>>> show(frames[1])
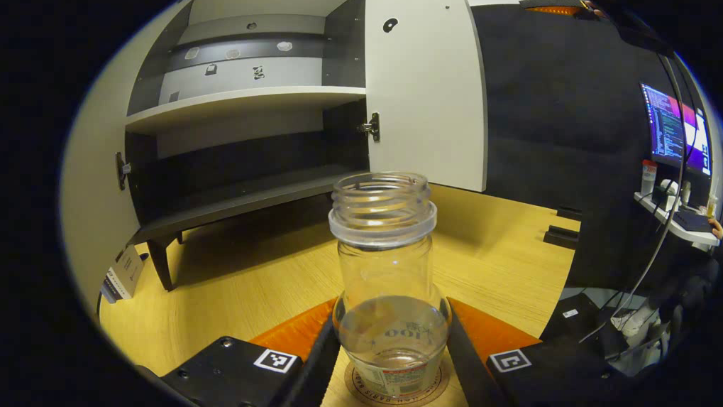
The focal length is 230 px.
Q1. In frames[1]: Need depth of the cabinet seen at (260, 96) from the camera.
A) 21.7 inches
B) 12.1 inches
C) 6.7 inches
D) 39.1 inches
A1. B)

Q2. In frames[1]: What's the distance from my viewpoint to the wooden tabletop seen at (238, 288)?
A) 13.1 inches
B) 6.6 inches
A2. A)

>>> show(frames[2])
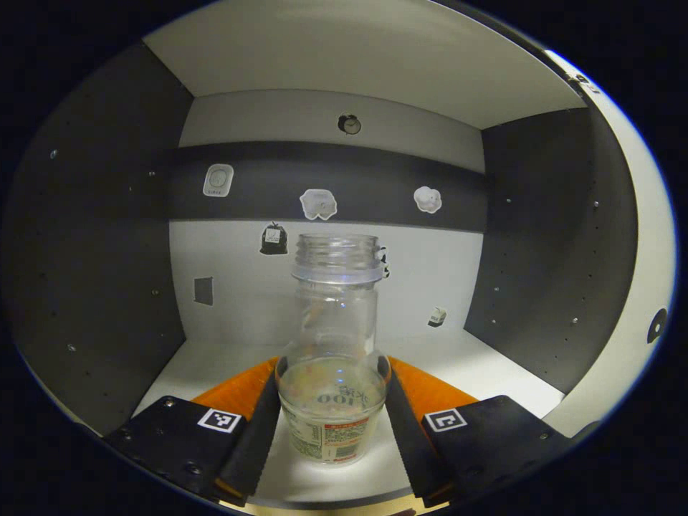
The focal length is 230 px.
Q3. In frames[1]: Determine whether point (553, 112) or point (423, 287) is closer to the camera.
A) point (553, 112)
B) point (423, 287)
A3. B)

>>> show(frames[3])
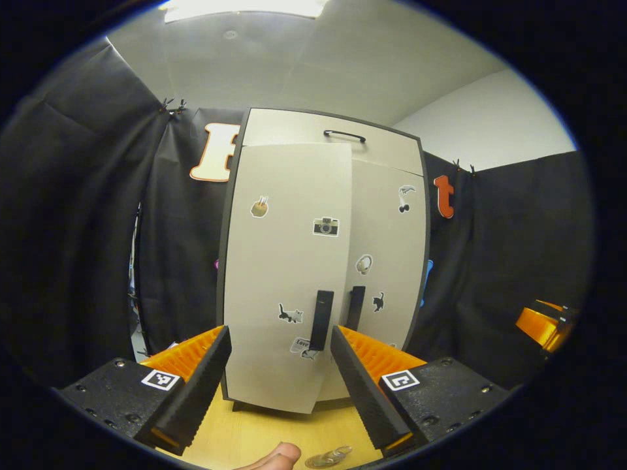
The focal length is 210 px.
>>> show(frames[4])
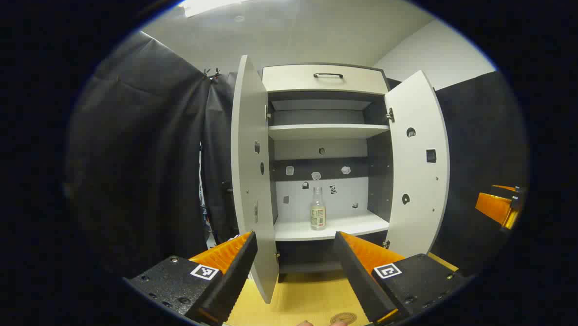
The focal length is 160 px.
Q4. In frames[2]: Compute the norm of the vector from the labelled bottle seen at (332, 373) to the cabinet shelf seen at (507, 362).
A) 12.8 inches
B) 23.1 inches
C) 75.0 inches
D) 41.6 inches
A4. A)

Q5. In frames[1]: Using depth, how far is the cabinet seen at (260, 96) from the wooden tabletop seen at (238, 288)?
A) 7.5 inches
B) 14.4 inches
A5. B)

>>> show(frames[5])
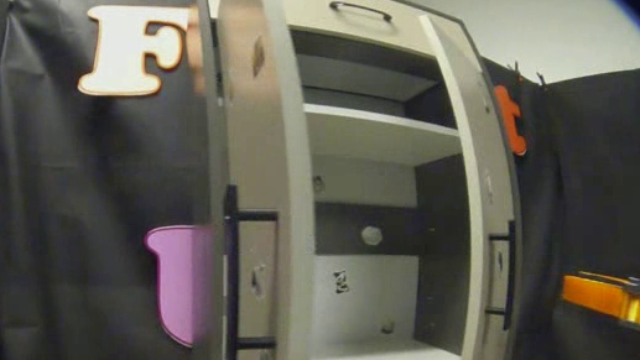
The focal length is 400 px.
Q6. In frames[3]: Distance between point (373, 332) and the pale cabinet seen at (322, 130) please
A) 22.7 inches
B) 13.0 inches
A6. A)

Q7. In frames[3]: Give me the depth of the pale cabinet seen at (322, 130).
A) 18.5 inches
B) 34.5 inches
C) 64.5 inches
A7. A)

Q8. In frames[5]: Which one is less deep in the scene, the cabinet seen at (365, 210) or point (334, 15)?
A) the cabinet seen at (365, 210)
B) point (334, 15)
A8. B)

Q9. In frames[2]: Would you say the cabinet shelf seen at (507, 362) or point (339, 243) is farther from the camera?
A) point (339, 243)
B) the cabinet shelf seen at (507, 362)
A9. B)

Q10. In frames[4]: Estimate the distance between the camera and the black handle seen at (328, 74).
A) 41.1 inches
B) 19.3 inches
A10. B)

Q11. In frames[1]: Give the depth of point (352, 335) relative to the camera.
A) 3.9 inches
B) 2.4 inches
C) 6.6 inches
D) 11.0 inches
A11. A)

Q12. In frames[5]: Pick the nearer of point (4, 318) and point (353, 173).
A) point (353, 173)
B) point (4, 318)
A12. B)

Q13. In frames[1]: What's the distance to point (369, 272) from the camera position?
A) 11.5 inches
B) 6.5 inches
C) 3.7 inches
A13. C)

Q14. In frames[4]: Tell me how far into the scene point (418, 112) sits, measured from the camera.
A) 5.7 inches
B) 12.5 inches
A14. B)

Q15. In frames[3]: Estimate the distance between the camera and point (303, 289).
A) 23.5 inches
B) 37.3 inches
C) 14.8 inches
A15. C)

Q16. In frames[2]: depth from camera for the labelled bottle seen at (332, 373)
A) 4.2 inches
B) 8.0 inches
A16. A)

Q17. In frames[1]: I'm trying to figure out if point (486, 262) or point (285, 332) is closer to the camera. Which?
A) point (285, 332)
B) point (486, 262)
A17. A)

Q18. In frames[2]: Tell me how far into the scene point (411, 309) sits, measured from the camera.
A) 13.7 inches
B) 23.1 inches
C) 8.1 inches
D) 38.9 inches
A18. A)

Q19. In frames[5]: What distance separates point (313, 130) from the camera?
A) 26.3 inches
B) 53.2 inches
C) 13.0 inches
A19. A)

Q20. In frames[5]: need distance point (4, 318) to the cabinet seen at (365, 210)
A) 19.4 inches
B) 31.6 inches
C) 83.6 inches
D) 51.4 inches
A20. B)

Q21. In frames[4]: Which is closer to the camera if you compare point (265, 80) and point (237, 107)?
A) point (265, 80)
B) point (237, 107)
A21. B)

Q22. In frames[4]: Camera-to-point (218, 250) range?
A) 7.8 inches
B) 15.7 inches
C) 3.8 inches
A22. C)

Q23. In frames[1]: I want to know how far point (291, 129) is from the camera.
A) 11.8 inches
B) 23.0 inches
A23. B)

